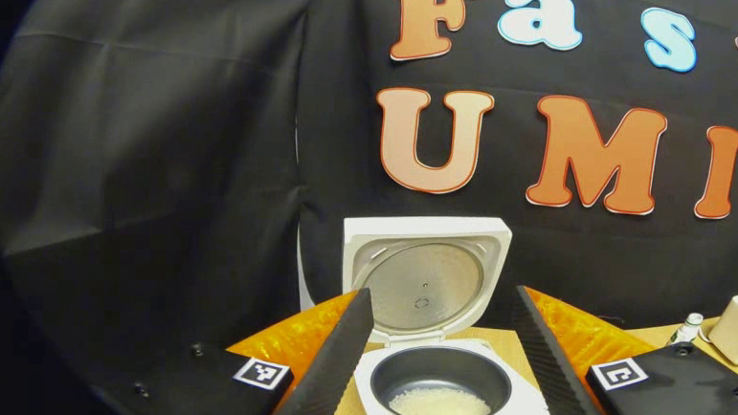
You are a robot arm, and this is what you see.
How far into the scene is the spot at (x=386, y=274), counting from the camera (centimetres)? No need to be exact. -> Its depth is about 39 centimetres.
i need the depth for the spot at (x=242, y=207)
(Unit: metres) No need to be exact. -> It's roughly 0.82 metres from the lens.
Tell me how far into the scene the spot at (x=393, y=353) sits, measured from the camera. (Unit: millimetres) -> The camera is 445 millimetres from the spot at (x=393, y=353).
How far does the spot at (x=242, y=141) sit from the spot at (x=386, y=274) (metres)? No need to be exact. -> roughly 0.61 metres
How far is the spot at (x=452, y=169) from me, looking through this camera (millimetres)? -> I'd say 778 millimetres.
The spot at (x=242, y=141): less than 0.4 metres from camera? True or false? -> false
